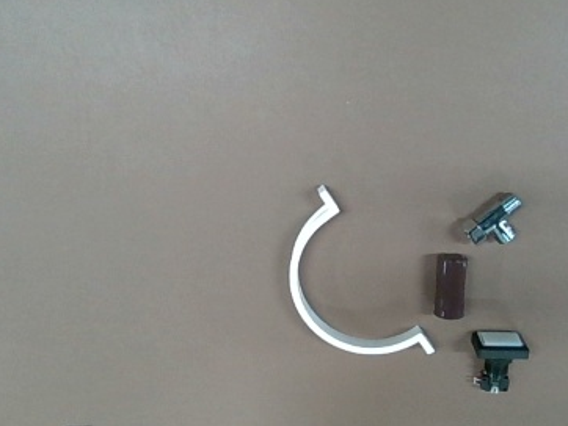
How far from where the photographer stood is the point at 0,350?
25.74 inches

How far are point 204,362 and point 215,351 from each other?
0.017 meters

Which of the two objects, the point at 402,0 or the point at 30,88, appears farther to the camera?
the point at 30,88

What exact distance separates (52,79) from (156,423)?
0.372 metres

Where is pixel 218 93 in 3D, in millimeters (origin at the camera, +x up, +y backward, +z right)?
(114, -589, -61)

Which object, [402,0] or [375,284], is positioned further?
[375,284]

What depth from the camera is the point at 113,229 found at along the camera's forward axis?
621mm

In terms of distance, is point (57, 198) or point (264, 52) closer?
point (264, 52)

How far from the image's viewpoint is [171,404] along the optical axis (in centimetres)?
65.2

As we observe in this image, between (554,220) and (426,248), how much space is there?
0.425 ft

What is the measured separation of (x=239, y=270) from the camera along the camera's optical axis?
620 mm

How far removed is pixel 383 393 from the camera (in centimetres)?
63.4

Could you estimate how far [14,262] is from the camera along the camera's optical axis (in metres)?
0.634

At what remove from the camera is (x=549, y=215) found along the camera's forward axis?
589 mm

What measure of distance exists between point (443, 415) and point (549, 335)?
140 mm

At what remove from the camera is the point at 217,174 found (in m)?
0.603

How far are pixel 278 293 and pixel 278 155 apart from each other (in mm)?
140

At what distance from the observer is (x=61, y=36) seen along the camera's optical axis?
0.590 meters

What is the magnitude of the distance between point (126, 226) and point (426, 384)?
0.351 metres

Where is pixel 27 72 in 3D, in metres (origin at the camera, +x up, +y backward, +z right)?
(0.134, -0.598, -0.245)

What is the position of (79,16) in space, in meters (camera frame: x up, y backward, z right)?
(0.184, -0.585, -0.192)
